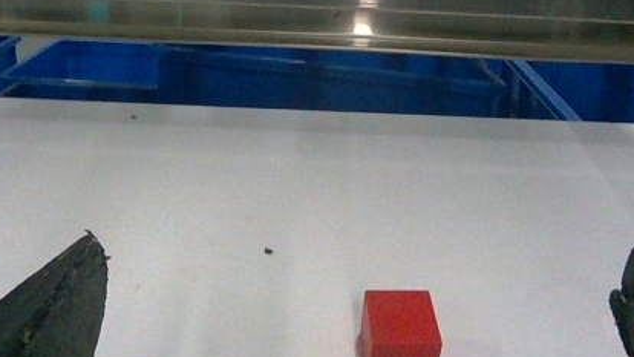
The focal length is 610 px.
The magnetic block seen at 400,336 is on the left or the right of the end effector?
Right, that's it.
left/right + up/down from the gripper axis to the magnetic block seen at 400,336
Move 34 millimeters right and 173 millimeters down.
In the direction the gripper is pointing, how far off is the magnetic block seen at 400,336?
Around 133 millimeters to go.
